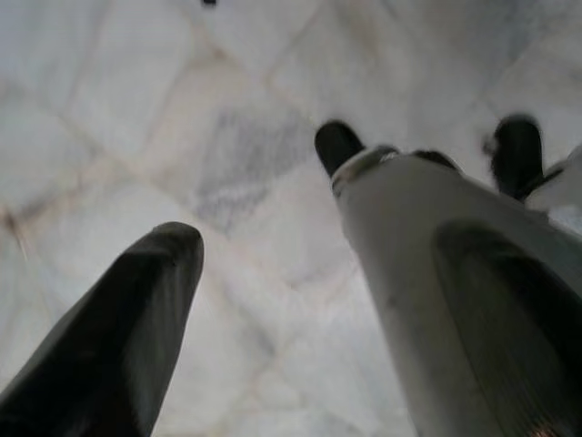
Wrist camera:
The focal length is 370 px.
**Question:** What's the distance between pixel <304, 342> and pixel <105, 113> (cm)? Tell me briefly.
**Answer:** About 52.4 cm, straight-line.

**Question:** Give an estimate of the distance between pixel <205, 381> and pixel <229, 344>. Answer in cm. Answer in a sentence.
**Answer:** I'd say 9.2 cm.

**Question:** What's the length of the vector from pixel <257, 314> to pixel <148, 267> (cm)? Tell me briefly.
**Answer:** Approximately 61.8 cm.

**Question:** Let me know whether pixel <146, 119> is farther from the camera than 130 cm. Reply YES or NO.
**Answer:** NO.

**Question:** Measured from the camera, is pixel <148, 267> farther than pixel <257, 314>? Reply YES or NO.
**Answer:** NO.

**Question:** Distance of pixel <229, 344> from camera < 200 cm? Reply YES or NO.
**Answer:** YES.

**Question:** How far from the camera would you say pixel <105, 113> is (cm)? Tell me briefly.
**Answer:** 60.7 cm, roughly.

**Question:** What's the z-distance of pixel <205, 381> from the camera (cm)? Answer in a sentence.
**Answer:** Its depth is about 69.6 cm.

